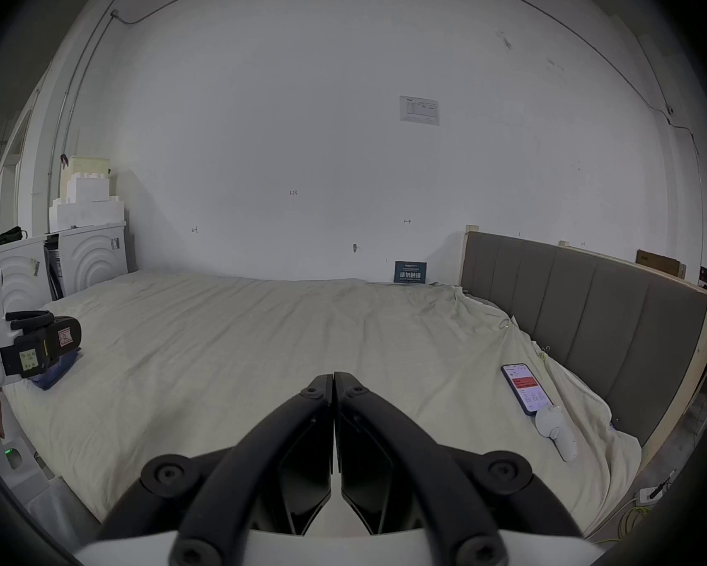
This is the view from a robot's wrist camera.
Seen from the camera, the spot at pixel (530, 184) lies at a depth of 1.124m.
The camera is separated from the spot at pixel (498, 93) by 0.967m.
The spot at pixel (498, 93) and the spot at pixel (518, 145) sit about 0.358m from each other.
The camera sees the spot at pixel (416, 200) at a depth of 1.177m.
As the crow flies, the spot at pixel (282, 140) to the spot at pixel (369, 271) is 0.864m.
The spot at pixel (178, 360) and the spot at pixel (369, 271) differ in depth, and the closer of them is the spot at pixel (178, 360).
